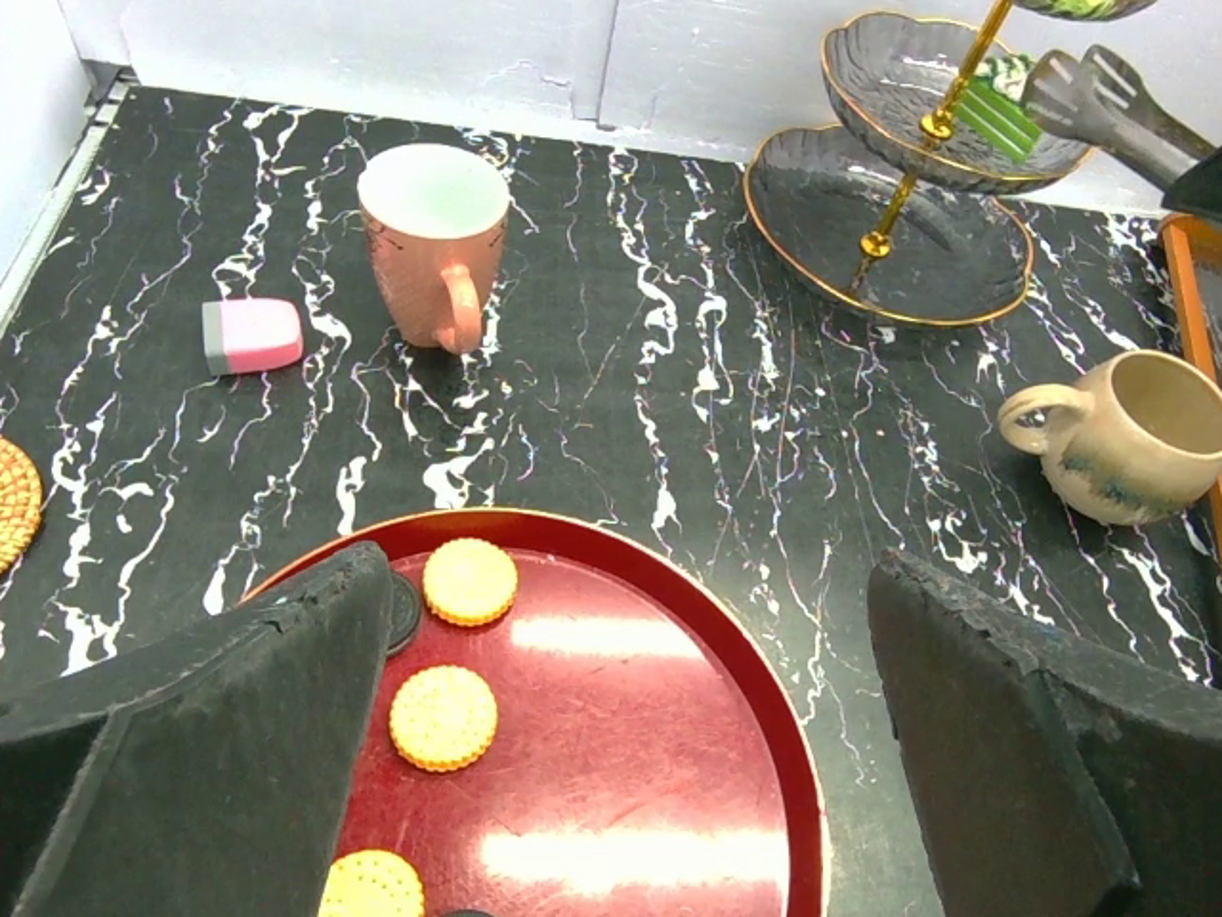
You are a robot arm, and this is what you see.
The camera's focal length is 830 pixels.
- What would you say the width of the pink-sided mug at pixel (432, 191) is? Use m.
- 0.073 metres
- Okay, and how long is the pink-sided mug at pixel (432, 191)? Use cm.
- 11.7 centimetres
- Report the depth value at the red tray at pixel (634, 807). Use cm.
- 38.4 centimetres
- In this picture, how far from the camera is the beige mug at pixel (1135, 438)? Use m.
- 0.477 metres
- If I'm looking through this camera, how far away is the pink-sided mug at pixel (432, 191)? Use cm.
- 45.9 centimetres
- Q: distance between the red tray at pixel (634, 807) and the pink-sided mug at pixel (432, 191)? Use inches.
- 13.4 inches
